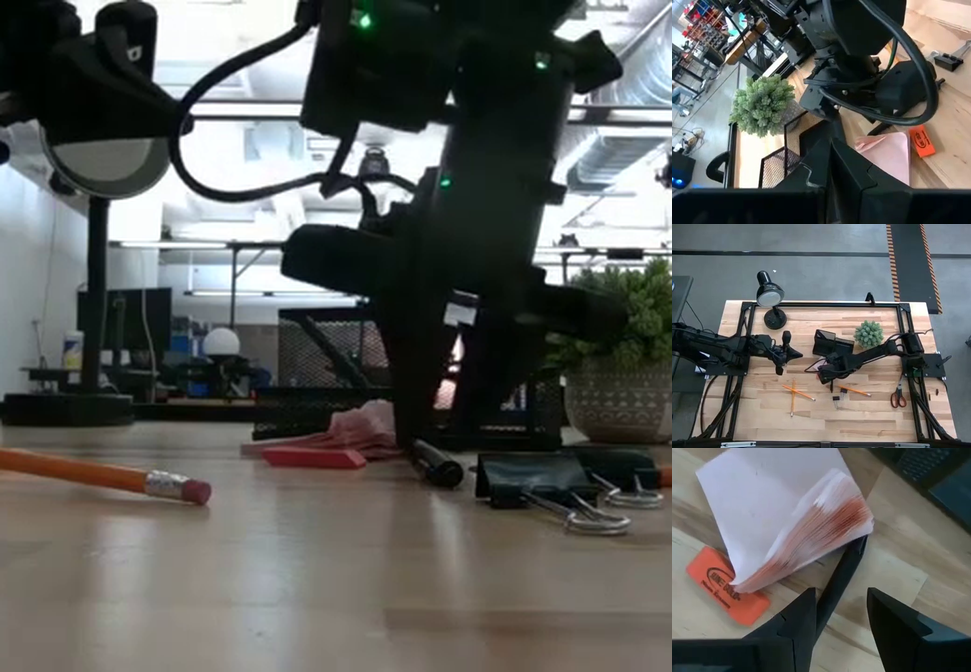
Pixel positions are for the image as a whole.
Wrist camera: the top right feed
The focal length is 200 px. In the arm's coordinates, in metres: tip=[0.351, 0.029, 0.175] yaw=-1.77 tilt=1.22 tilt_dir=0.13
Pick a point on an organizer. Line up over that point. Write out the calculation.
Organizer: pixel (777, 167)
Spot straight below the gripper: (942, 222)
Offset right in the image: about -0.168 m
Offset up in the image: about 0.083 m
Image right, in the arm's axes = (cos(yaw), sin(yaw)) = (cos(-1.77), sin(-1.77)) = (-0.198, -0.980)
Image up, in the arm's axes = (-sin(yaw), cos(yaw)) = (0.980, -0.198)
Move = offset right * image right + offset up * image up = -0.168 * (-0.198, -0.980) + 0.083 * (0.980, -0.198) = (0.115, 0.148) m
New position = tip + move = (0.351, 0.029) + (0.115, 0.148) = (0.466, 0.177) m
Length of the move = sqrt(0.115^2 + 0.148^2) = 0.187 m
Lined up before moving (within 0.02 m)? 0.187 >= 0.02, so no
